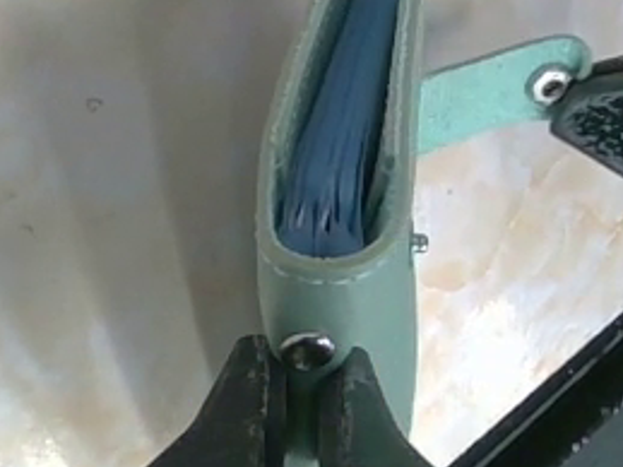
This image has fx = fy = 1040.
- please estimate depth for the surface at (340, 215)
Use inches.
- 5.1 inches
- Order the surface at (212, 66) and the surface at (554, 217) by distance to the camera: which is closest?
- the surface at (212, 66)
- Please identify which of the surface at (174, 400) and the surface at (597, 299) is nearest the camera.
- the surface at (174, 400)
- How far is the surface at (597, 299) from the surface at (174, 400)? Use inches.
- 6.4 inches
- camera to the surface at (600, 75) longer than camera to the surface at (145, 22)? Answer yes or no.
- yes
